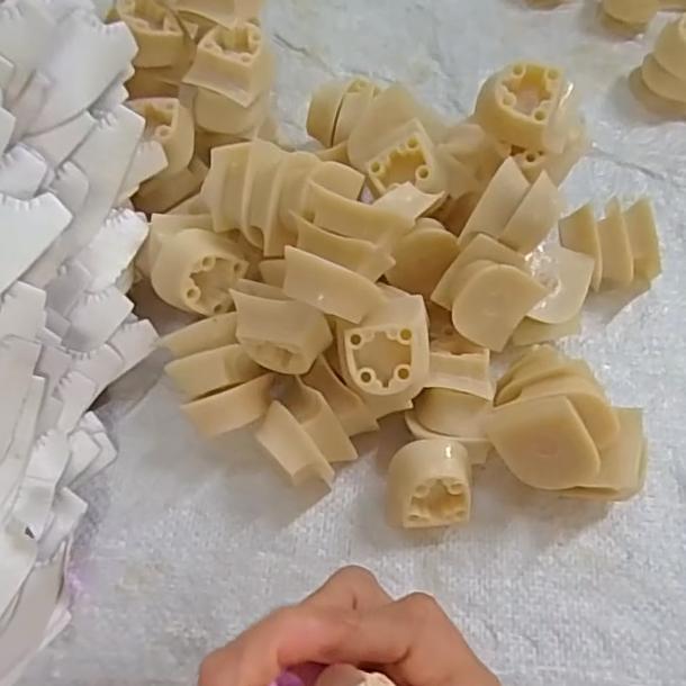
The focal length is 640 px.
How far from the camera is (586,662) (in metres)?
0.282

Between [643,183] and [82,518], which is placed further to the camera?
[643,183]

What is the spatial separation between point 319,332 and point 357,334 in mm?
16

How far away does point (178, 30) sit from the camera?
0.338 m

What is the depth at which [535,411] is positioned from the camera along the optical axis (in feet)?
0.875

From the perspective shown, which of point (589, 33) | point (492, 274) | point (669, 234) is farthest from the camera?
point (589, 33)

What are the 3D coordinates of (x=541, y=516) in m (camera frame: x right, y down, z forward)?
(0.096, 0.084, 0.309)

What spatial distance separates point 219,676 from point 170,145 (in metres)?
0.249

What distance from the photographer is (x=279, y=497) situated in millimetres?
305

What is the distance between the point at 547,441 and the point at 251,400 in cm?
13.0

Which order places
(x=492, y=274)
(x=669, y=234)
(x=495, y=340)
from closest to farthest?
(x=492, y=274) → (x=495, y=340) → (x=669, y=234)

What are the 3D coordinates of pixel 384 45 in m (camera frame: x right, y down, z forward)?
(0.028, -0.205, 0.441)

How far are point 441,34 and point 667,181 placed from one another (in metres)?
0.184

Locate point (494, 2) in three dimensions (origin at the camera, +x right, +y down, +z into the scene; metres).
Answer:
(0.111, -0.250, 0.469)

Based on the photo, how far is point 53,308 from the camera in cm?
28.7

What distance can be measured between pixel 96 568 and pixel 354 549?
0.382ft

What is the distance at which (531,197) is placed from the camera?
28.7 cm

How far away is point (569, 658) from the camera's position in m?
0.282

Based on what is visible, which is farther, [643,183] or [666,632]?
[643,183]

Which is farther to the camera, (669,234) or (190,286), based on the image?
(669,234)

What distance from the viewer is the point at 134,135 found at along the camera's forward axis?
0.295 meters

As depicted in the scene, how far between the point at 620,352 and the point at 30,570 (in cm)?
30.6

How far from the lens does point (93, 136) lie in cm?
28.4
